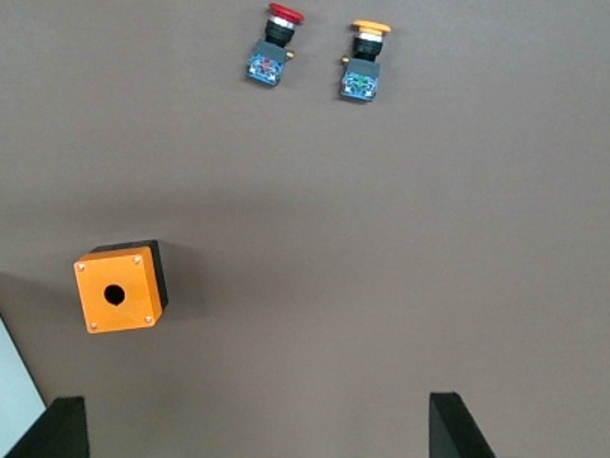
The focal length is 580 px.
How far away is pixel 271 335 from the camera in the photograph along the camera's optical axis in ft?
2.186

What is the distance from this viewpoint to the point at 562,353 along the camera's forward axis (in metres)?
0.668

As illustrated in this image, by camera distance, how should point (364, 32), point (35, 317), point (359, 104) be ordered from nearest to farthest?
point (364, 32), point (359, 104), point (35, 317)

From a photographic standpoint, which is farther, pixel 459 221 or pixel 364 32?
pixel 459 221

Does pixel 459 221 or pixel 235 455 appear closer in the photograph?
pixel 459 221

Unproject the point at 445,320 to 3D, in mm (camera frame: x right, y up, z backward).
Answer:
(157, -102, -660)

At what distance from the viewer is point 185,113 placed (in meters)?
0.610

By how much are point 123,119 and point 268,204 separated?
0.588ft

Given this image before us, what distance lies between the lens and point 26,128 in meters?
0.615

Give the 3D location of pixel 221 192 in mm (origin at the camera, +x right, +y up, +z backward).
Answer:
(-90, 40, -629)

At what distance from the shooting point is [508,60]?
59.4 centimetres

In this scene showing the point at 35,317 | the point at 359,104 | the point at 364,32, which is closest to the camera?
the point at 364,32

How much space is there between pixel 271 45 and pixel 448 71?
0.186 metres

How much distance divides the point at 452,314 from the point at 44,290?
460 millimetres

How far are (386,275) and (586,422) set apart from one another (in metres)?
0.295

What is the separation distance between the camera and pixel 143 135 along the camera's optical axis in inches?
24.25

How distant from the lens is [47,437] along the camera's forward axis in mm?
129

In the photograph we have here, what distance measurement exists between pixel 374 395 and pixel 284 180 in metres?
0.270

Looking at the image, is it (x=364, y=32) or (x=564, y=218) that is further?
(x=564, y=218)

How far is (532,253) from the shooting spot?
641mm

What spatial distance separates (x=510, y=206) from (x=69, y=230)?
1.582 feet

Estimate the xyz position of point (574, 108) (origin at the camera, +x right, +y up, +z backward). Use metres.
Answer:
(0.283, 0.127, -0.605)

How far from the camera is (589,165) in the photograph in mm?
619
